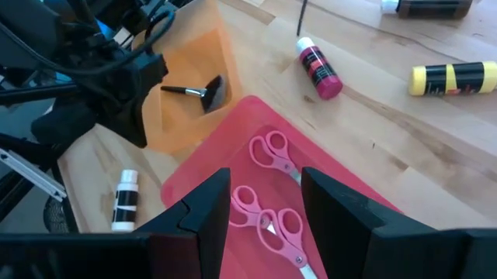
Determine whether the gripper lies to the right or left of the yellow bottle at (467,78) in image coordinates.
left

To get the yellow bottle at (467,78) over to the dark-handled brush at (211,94), would it have to move closer to the camera or farther from the camera?
farther

To place the yellow bottle at (467,78) at the pink bottle at (328,84), which direction across the image would it travel, left or right?
left

Across the image, toward the dark-handled brush at (211,94), which way does the yellow bottle at (467,78) need to go? Left or right?
left

If the gripper travels 10 cm the way it's pointing, do its fingertips pass the point level with the pink bottle at (328,84)? (Y/N)
N

